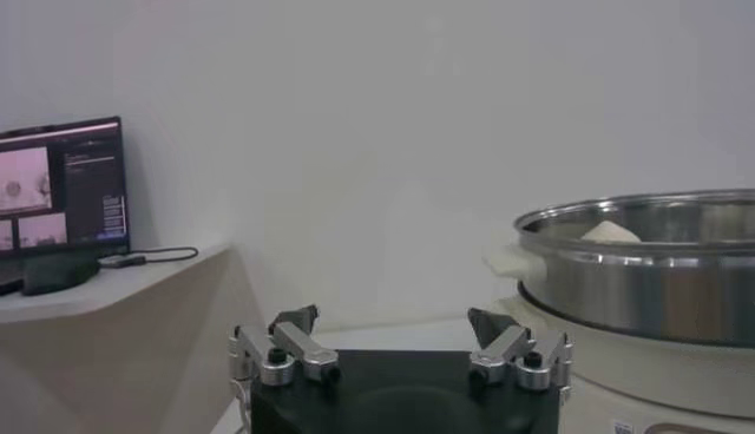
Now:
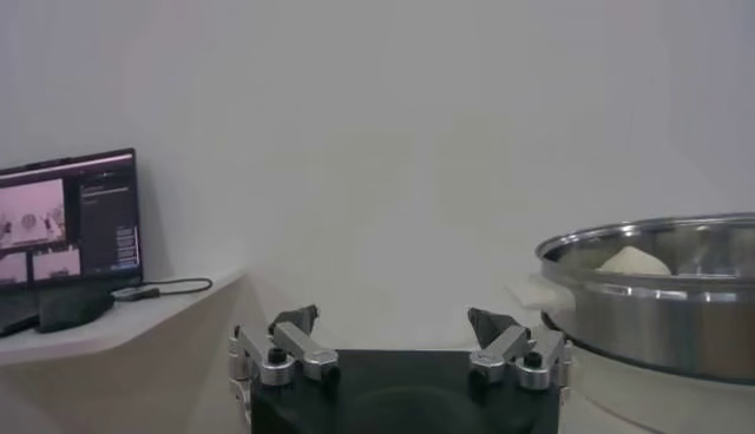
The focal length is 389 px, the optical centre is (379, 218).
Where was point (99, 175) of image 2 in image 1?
[84, 143]
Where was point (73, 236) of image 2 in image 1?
[59, 204]
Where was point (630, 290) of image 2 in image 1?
[600, 258]
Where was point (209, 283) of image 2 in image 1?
[195, 252]
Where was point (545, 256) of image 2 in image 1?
[523, 228]
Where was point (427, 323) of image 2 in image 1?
[412, 296]
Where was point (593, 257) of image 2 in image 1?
[572, 231]
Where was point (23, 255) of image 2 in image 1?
[8, 223]
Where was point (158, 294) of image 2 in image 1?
[144, 261]
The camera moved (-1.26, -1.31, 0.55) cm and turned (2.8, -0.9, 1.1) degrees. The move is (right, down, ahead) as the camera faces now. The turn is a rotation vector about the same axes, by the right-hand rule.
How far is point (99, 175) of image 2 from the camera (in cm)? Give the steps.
Match in image 1: (84, 143)
Lens distortion: small
With the camera's turn undone = (84, 143) rotated by (-2.8, 0.9, -1.1) degrees = (95, 169)
Disparity in y = 169 - 175 = -6 px, too small to triangulate
Depth by eye ~ 75.7 cm
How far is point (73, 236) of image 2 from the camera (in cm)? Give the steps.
Match in image 1: (59, 204)
Lens distortion: small
With the camera's turn undone = (59, 204) rotated by (-2.8, 0.9, -1.1) degrees = (69, 229)
Disparity in y = 229 - 236 = -7 px, too small to triangulate
Depth by eye ~ 75.1 cm
